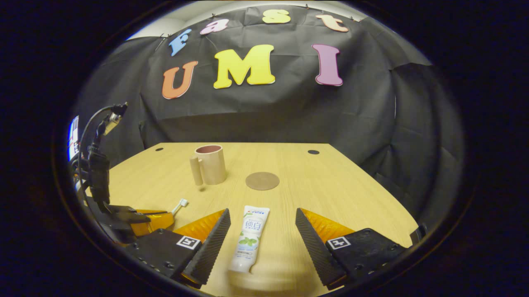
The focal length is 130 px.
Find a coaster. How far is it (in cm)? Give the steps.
Position in the image: (262, 180)
Opposite edges: (245, 181), (279, 181)
Size in pixels = 279 - 245 = 34 px
Physical size ~ 8.8 cm
Depth = focal length * physical size / size in pixels = 130 * 8.8 / 34 = 33.6 cm
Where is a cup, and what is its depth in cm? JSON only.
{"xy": [209, 165], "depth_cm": 29.3}
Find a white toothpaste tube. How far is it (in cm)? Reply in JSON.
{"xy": [249, 237], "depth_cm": 15.7}
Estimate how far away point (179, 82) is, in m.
0.632
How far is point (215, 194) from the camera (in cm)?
27.9
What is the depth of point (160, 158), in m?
0.476
